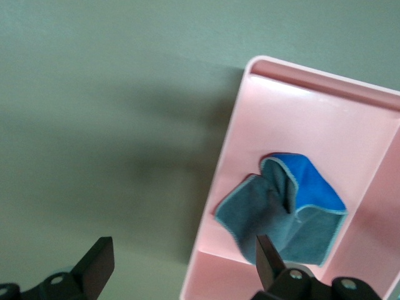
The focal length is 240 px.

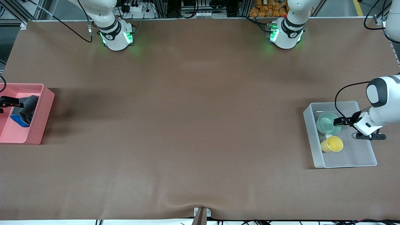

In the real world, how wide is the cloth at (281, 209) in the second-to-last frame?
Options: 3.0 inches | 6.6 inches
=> 6.6 inches
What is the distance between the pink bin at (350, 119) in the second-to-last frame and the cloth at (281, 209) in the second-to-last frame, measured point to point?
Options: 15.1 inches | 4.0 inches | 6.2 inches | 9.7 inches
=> 6.2 inches
